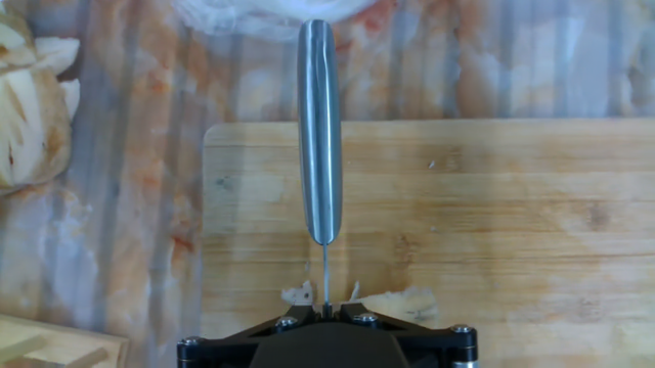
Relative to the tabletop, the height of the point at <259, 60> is 0 millimeters.
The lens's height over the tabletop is 332 millimeters.
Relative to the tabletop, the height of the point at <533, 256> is 17 millimeters.
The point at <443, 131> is 16 millimeters above the tabletop.
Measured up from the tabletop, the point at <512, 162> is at 17 millimeters.
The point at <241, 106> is 0 millimeters above the tabletop.
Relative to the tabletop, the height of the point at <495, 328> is 17 millimeters.
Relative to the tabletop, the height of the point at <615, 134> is 16 millimeters.
